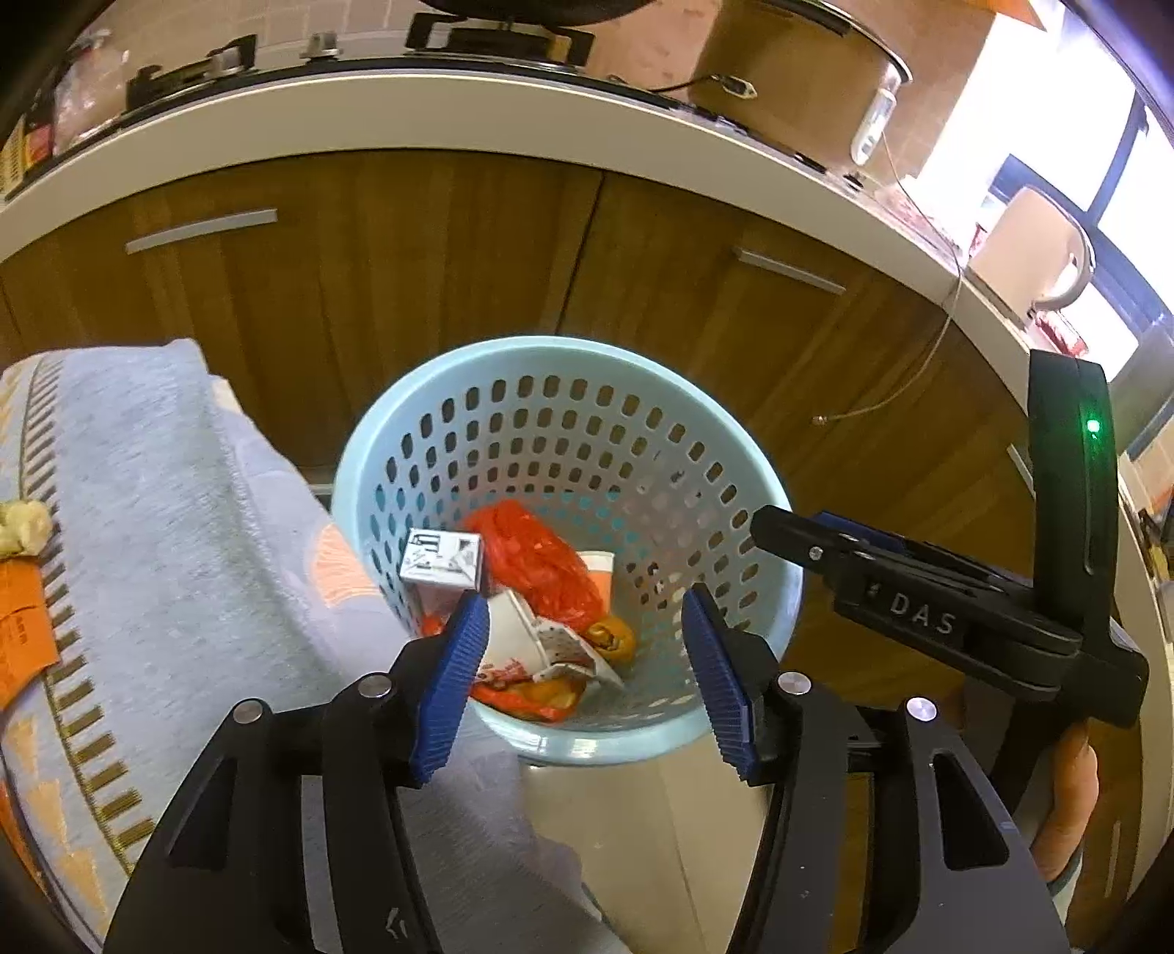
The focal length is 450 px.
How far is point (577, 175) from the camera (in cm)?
25.0
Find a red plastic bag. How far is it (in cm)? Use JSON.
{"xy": [527, 558], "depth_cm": 33.1}
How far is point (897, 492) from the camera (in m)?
0.494
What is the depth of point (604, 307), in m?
0.358
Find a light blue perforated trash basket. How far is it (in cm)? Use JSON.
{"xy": [629, 461], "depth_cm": 36.4}
